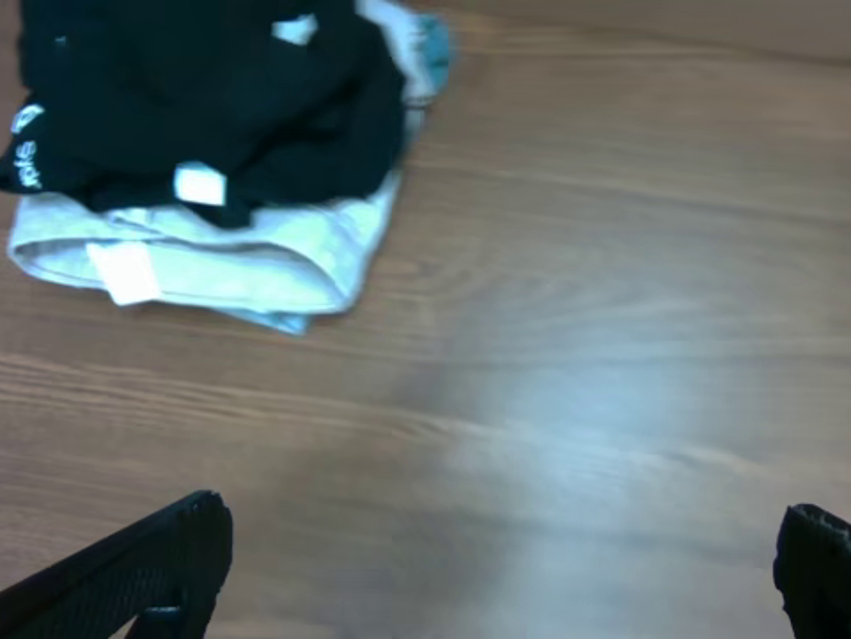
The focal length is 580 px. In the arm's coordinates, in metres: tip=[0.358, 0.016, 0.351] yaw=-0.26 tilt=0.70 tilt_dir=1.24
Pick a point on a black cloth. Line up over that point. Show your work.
Black cloth: at (169, 86)
Where the gripper would land: (474, 474)
Error right in the image ≈ -0.196 m
Error up in the image ≈ 0.231 m
Image right, in the arm's axes = (cos(yaw), sin(yaw)) = (cos(-0.26), sin(-0.26)) = (0.966, -0.257)
Image up, in the arm's axes = (-sin(yaw), cos(yaw)) = (0.257, 0.966)
Move = error right × image right + error up × image up = -0.196 × (0.966, -0.257) + 0.231 × (0.257, 0.966) = (-0.130, 0.274) m
New position = tip + move = (0.358, 0.016) + (-0.130, 0.274) = (0.228, 0.290) m
Distance to move = √((-0.130)² + 0.274²) = 0.303 m
Lined up before moving (within 0.02 m)? 0.303 ≥ 0.02, so no
